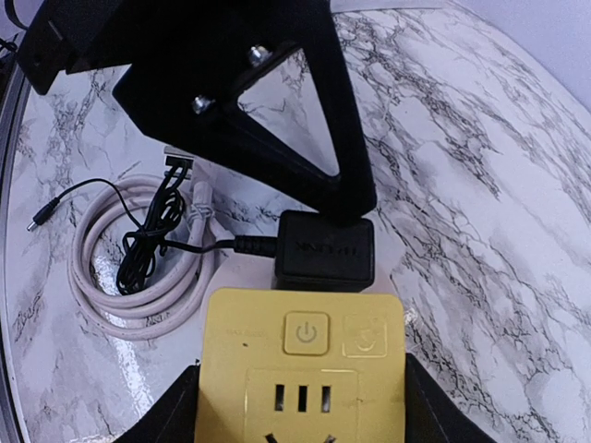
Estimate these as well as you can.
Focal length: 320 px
As far as I can tell, the spot at pixel x=162, y=352 is 16.0 cm from the camera.
In this image, the depth of the spot at pixel x=84, y=305 is roughly 16.3 cm.
The photo places the spot at pixel x=329, y=257 at a depth of 10.9 cm.
